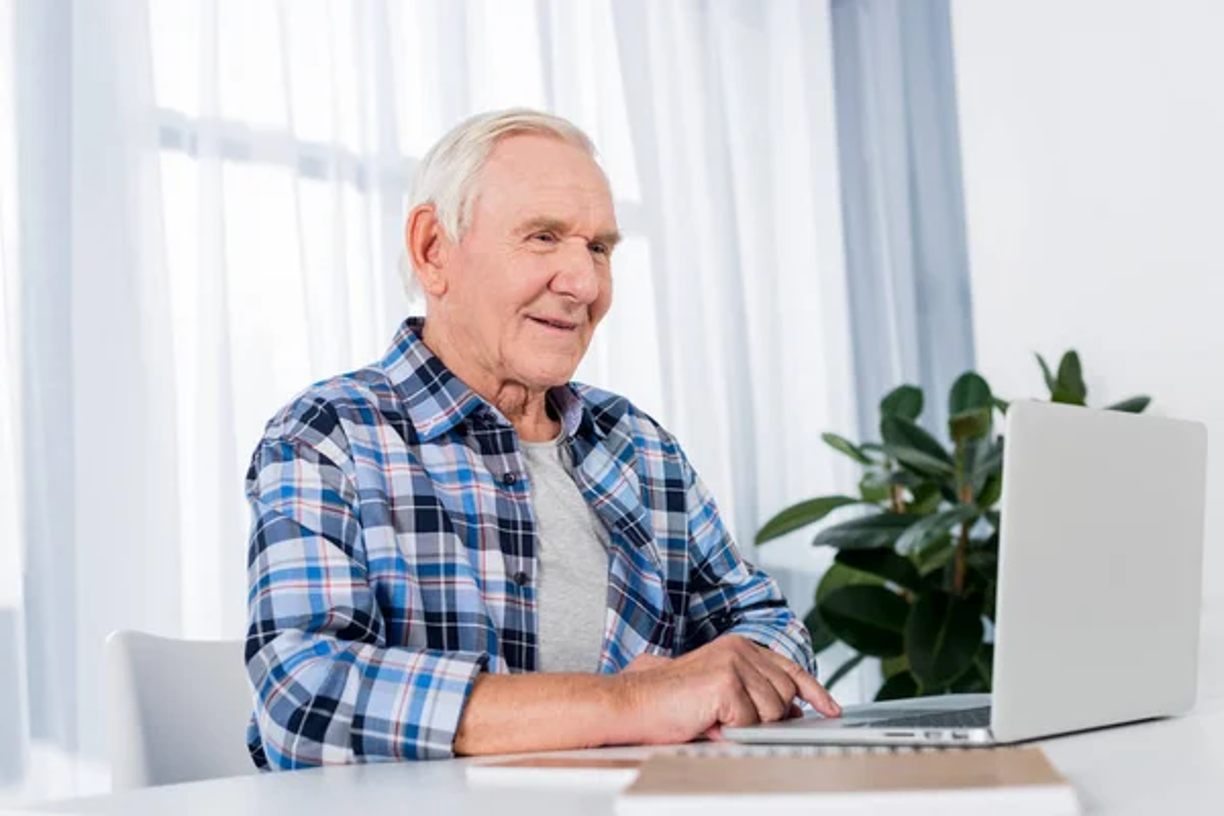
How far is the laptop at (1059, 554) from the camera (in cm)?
98.9
